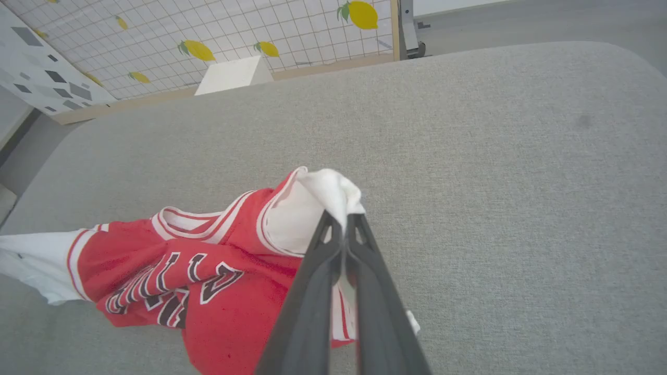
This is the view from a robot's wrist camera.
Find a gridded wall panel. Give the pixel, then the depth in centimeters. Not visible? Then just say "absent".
(235, 36), 84.9 centimetres
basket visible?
No
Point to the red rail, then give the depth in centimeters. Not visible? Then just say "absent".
absent
